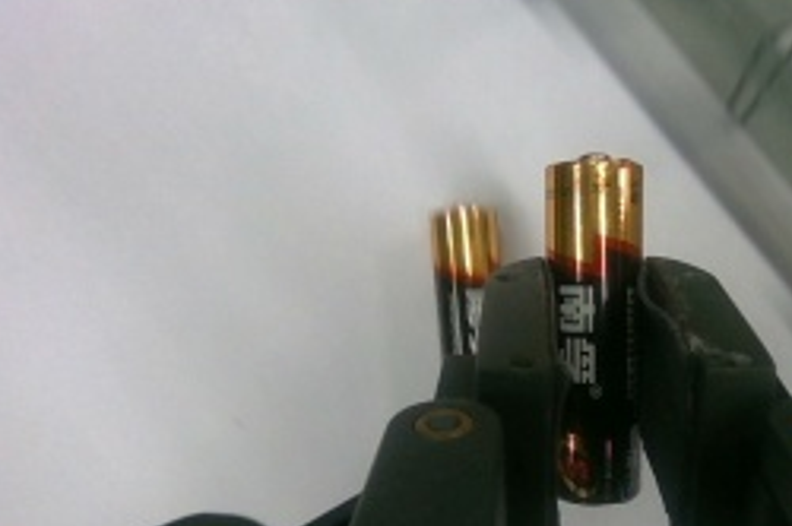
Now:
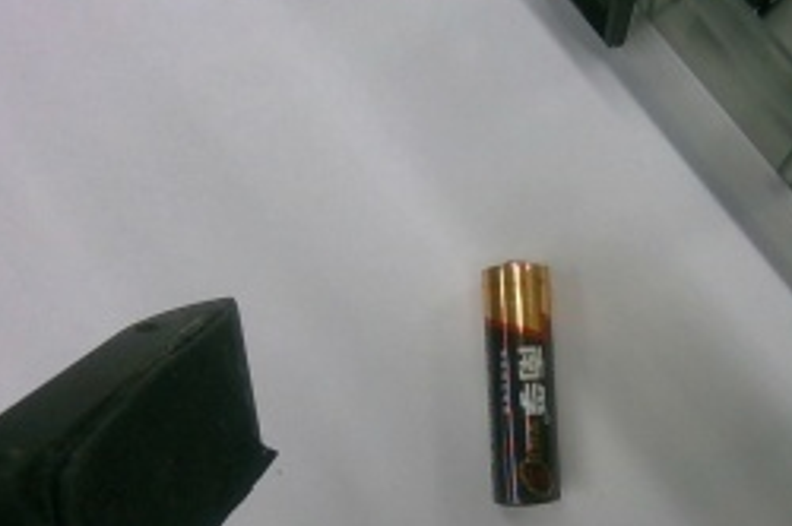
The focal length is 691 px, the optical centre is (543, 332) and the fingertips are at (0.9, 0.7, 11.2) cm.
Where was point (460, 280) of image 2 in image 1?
[407, 221]
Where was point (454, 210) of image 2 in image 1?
[399, 151]
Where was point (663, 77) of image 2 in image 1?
[609, 6]
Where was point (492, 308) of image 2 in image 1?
[441, 254]
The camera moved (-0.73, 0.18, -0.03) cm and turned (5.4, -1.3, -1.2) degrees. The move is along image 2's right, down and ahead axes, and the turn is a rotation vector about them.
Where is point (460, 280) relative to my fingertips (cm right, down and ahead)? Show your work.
In image 1: (407, 221)
Lens distortion: small
Corrected for the turn = (407, 221) rotated by (-5.4, 1.3, 1.2) degrees = (426, 285)
Disparity in x = 426 - 460 = -34 px
Pixels from centre = 426 - 543 = -117 px
Depth = (focal length · move right - pixels from centre · move ahead) / disparity = (691 · (-0.73) - (-117) · (-0.03)) / (-34) = (-504.43 - 3.51) / (-34) = -507.94 / (-34) = 14.9 cm
Right of the camera = (x - centre x) · depth / focal length = (460 - 543) · 14.9 / 691 = -1.8 cm
Down from the camera = (y - centre y) · depth / focal length = (280 - 332) · 14.9 / 691 = -1.1 cm
Offset = (right, down, depth) - fingertips = (-1.8, -1.1, 14.9) - (0.9, 0.7, 11.2) = (-2.7, -1.8, 3.7) cm
Between the fingers? no
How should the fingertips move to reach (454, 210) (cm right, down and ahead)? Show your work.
In image 1: (399, 151)
Lens distortion: small
Corrected for the turn = (399, 151) rotated by (-5.4, 1.3, 1.2) degrees = (421, 217)
Disparity in x = 421 - 454 = -33 px
Pixels from centre = 421 - 543 = -122 px
Depth = (focal length · move right - pixels from centre · move ahead) / disparity = (691 · (-0.73) - (-122) · (-0.03)) / (-33) = (-504.43 - 3.66) / (-33) = -508.09 / (-33) = 15.4 cm
Right of the camera = (x - centre x) · depth / focal length = (454 - 543) · 15.4 / 691 = -2.0 cm
Down from the camera = (y - centre y) · depth / focal length = (210 - 332) · 15.4 / 691 = -2.7 cm
Offset = (right, down, depth) - fingertips = (-2.0, -2.7, 15.4) - (0.9, 0.7, 11.2) = (-2.9, -3.4, 4.2) cm
Between the fingers? no
